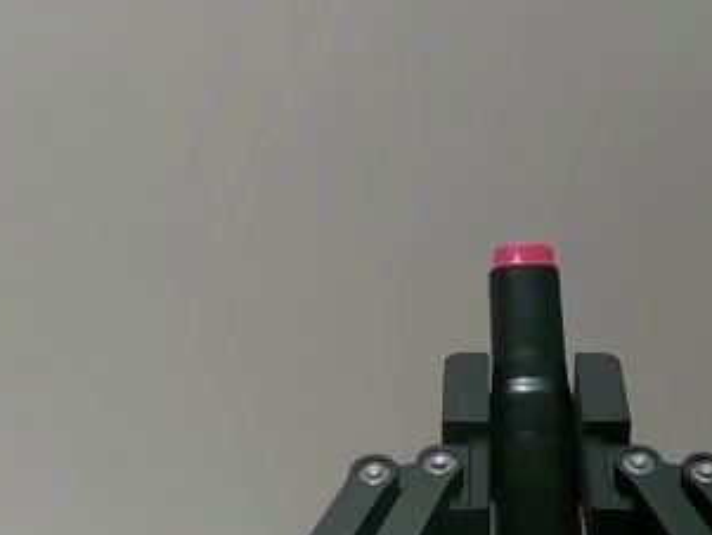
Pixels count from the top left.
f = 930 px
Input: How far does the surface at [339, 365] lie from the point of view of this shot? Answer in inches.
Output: roughly 14.4 inches
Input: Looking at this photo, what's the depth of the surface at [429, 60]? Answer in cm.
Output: roughly 30.9 centimetres
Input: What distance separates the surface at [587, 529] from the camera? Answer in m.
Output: roughly 0.151 metres
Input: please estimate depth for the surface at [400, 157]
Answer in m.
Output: roughly 0.326 metres
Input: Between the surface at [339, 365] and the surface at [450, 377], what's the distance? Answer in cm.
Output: roughly 20.4 centimetres
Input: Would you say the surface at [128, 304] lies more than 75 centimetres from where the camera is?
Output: no
